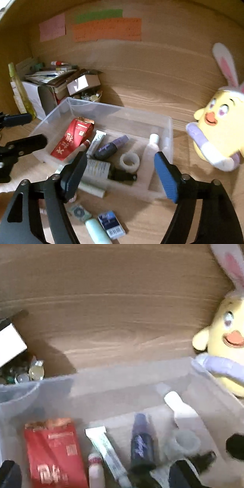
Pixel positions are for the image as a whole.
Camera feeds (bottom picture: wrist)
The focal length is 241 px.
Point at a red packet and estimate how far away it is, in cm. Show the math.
Location: (57, 473)
Edges: (30, 479), (84, 468)
Span in pixels = sqrt((84 - 30)^2 + (479 - 468)^2) = 55 px
True span ≈ 5.6 cm
Depth = focal length * true span / span in pixels = 241 * 5.6 / 55 = 24.5 cm
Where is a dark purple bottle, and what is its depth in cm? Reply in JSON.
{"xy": [141, 446], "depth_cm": 24.7}
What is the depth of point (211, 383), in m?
0.279
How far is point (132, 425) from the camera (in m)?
0.310
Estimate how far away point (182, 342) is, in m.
0.421
